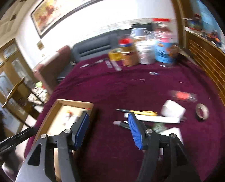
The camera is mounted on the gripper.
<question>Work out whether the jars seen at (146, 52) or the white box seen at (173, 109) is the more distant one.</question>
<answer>I think the jars.</answer>
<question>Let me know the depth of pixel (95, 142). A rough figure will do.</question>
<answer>About 21 centimetres from the camera.</answer>
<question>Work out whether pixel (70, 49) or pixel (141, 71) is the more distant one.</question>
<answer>The more distant is pixel (70, 49).</answer>
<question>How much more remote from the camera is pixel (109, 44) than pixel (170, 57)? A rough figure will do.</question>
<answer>Around 100 centimetres, I think.</answer>
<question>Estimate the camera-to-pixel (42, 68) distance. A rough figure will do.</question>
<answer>It's roughly 104 centimetres from the lens.</answer>
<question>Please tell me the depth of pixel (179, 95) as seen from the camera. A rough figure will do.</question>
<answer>21 centimetres, roughly.</answer>
